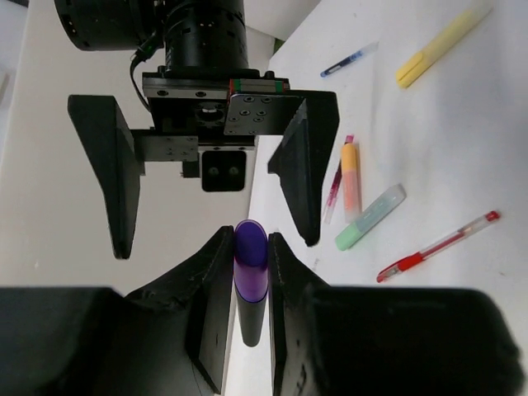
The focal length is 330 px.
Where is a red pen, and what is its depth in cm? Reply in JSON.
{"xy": [484, 220], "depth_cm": 28.7}
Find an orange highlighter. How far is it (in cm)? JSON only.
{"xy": [349, 152], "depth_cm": 46.8}
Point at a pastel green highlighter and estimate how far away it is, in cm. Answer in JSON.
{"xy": [393, 197], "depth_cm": 38.3}
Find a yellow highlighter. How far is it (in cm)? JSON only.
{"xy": [468, 20], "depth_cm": 34.5}
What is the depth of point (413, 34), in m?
0.416
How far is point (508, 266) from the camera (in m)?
0.266
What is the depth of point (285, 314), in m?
0.032
